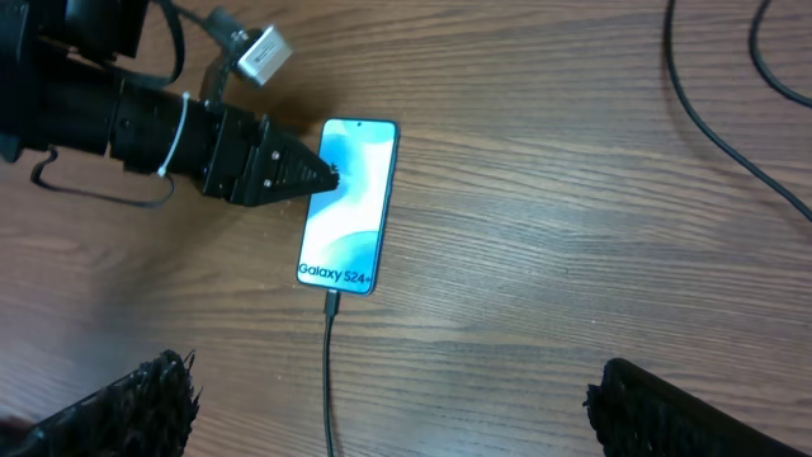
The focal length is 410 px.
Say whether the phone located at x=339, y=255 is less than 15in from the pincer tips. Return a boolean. True
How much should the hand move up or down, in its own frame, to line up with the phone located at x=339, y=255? Down: 4.3in
